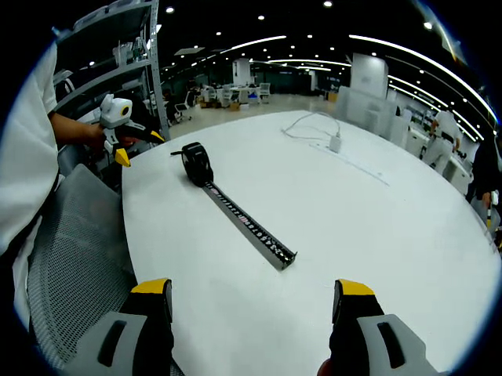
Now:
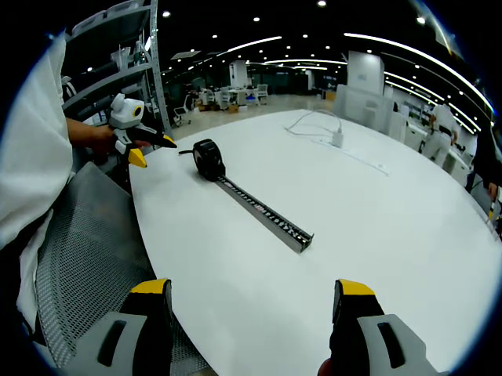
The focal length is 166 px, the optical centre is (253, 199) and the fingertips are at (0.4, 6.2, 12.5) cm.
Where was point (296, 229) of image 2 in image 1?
[278, 245]
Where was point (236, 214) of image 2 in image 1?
[221, 222]
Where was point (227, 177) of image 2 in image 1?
[214, 183]
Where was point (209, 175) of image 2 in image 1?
[197, 180]
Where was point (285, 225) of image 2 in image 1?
[268, 239]
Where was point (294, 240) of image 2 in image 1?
[276, 257]
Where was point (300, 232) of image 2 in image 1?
[283, 249]
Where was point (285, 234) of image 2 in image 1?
[267, 250]
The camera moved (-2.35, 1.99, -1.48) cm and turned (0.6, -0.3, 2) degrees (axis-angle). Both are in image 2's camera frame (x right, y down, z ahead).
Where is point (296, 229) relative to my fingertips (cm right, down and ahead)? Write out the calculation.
Match in image 1: (278, 245)
Lens distortion: small
Without the rotation = (278, 245) rotated by (-0.6, 0.3, -2) degrees = (281, 246)
Shift in y = 246 - 229 = 17 px
Pixels from centre = 246 - 199 = 47 px
Depth = (focal length · move down - pixels from centre · move ahead) / shift = (166 · 1.99 - 47 · (-1.48)) / 17 = (330.34 - (-69.56)) / 17 = 399.9 / 17 = 23.5 cm
Right of the camera ≈ 6.3 cm
Down from the camera ≈ 4.5 cm
Offset = (right, down, depth) - fingertips = (6.3, 4.5, 23.5) - (0.4, 6.2, 12.5) = (5.9, -1.7, 11.0) cm
Between the fingers? no
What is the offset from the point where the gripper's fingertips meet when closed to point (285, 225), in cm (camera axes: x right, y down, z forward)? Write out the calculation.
Match in image 1: (268, 239)
Lens distortion: small
Without the rotation = (268, 239) rotated by (-0.6, 0.3, -2) degrees = (270, 240)
Shift in x = 270 - 285 = -15 px
Pixels from centre = 270 - 253 = 17 px
Depth = (focal length · move right - pixels from centre · move ahead) / shift = (166 · (-2.35) - 17 · (-1.48)) / (-15) = (-390.1 - (-25.16)) / (-15) = -364.94 / (-15) = 24.3 cm
Right of the camera ≈ 4.9 cm
Down from the camera ≈ 3.9 cm
Offset = (right, down, depth) - fingertips = (4.9, 3.9, 24.3) - (0.4, 6.2, 12.5) = (4.5, -2.3, 11.8) cm
Between the fingers? no
